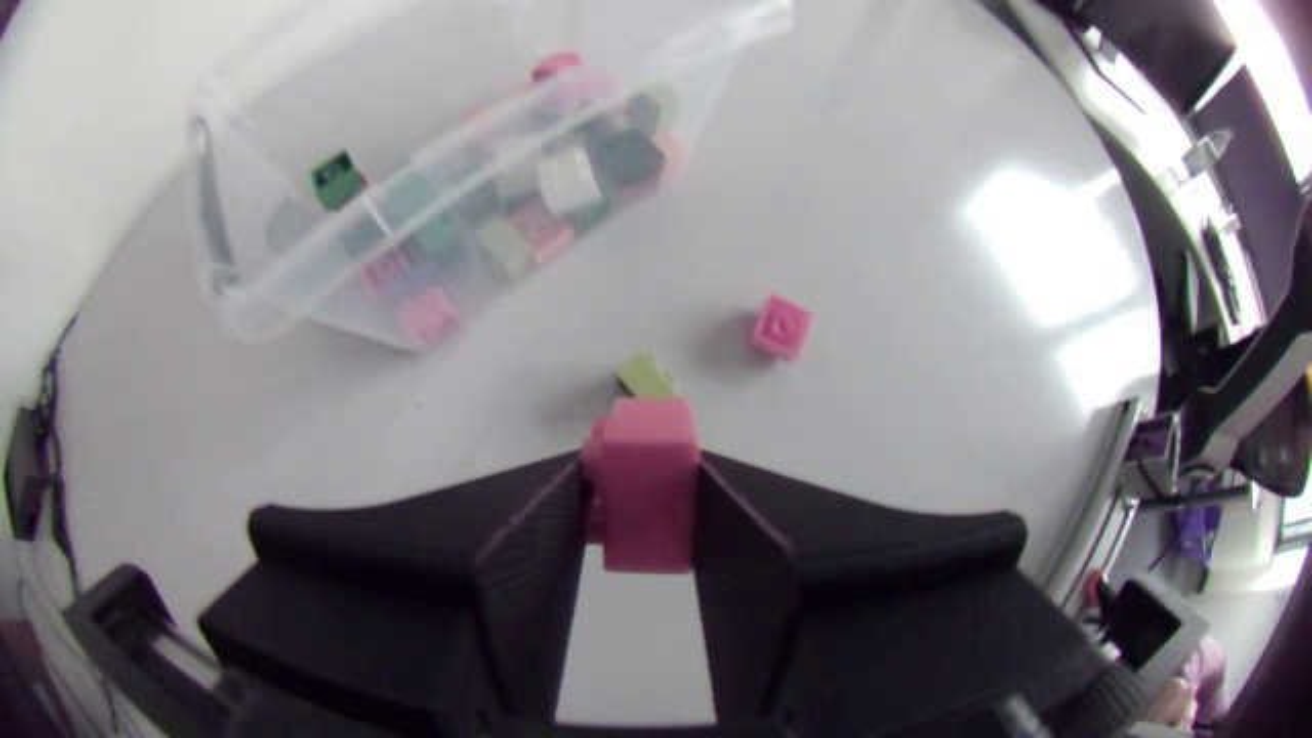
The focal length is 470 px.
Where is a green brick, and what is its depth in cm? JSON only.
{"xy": [646, 378], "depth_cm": 25.9}
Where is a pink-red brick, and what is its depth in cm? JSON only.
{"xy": [646, 493], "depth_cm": 10.2}
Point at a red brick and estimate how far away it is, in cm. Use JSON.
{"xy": [780, 326], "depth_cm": 28.9}
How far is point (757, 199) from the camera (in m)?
0.335
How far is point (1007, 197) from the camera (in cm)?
36.9
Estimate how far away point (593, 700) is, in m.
0.230
